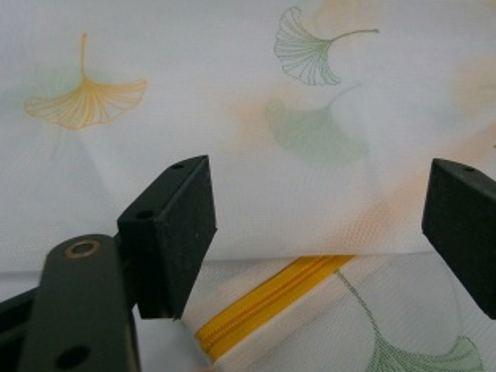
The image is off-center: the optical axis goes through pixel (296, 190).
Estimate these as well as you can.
**Question:** Determine the 3D coordinates of the orange zip in the camera frame, defined as x right, y down, z forward, and express them in m.
**Answer:** (-0.007, 0.039, 0.124)

